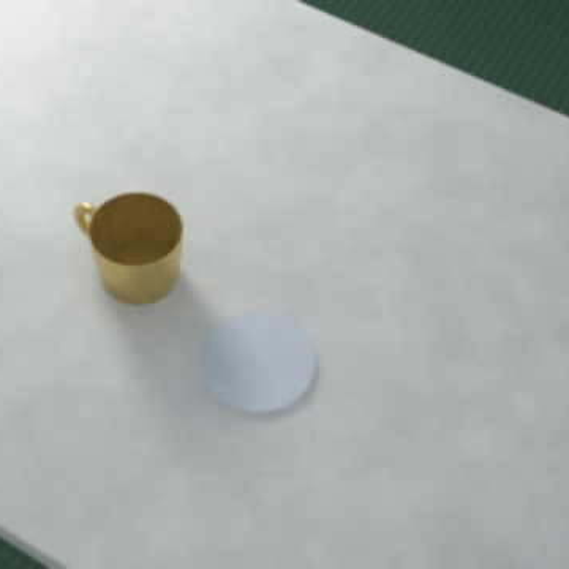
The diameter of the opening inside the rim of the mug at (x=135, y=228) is 3 inches.
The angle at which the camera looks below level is 55°.
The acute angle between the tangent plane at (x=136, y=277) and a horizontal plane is 85°.
